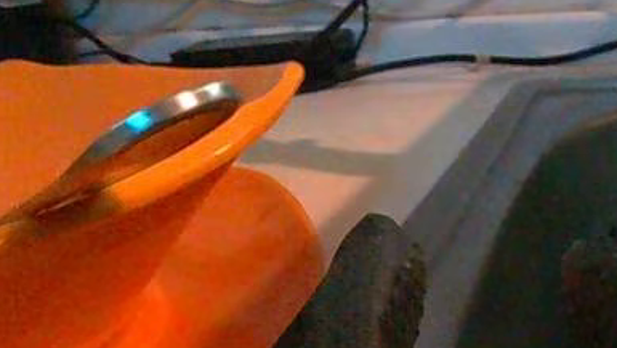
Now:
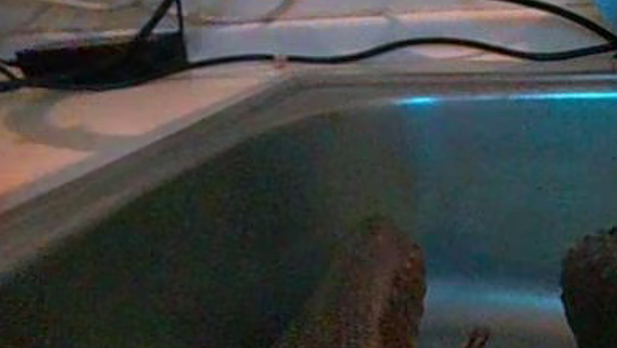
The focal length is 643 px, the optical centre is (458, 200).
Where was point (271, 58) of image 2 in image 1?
[469, 59]
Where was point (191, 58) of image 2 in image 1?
[372, 59]
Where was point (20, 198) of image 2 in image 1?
hidden
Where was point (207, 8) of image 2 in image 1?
[388, 2]
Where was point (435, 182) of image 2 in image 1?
out of view
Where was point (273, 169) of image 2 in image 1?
[555, 190]
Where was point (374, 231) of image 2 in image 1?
on the gripper
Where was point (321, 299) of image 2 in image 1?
on the gripper
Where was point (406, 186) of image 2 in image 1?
out of view
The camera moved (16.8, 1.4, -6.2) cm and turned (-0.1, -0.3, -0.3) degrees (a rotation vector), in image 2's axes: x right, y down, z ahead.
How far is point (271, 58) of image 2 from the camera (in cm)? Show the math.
Match in image 1: (469, 59)
Lens distortion: small
With the camera's turn undone = (469, 59) rotated by (0.1, 0.3, 0.3) degrees = (473, 58)
Disparity in x = 473 - 271 = 202 px
Pixels from centre = 473 - 458 = 15 px
Depth = (focal length * move right - pixels from centre * move ahead) / disparity = (643 * 16.8 - 15 * (-6.2)) / 202 = (10802.4 - (-93)) / 202 = 10895.4 / 202 = 53.9 cm
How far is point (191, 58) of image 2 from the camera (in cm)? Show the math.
Match in image 1: (372, 59)
Lens distortion: small
With the camera's turn undone = (372, 59) rotated by (0.1, 0.3, 0.3) degrees = (376, 57)
Disparity in x = 376 - 191 = 185 px
Pixels from centre = 376 - 458 = -82 px
Depth = (focal length * move right - pixels from centre * move ahead) / disparity = (643 * 16.8 - (-82) * (-6.2)) / 185 = (10802.4 - 508.4) / 185 = 10294 / 185 = 55.6 cm
